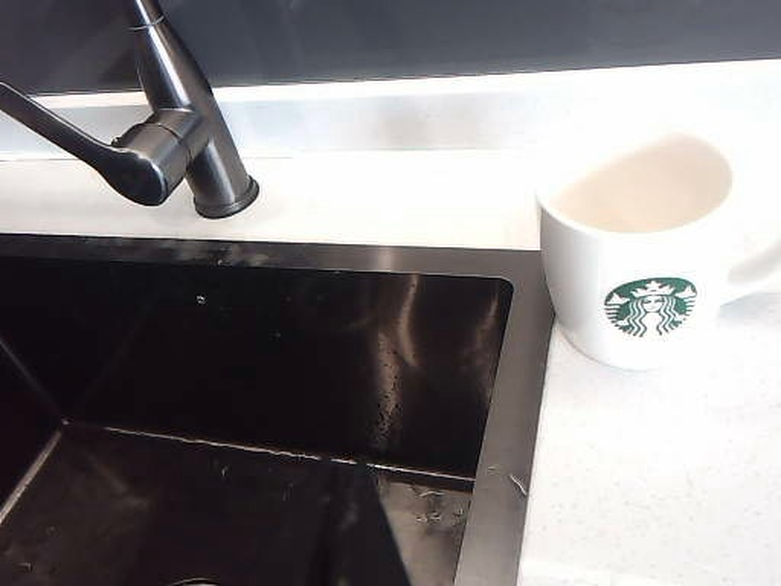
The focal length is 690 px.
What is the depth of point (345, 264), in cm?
43.2
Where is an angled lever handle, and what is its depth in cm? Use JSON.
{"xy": [147, 162], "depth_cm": 41.7}
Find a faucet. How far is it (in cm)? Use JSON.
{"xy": [183, 139], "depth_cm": 44.6}
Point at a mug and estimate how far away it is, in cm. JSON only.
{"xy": [632, 269], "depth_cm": 28.9}
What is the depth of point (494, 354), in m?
0.425
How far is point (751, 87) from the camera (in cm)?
42.2
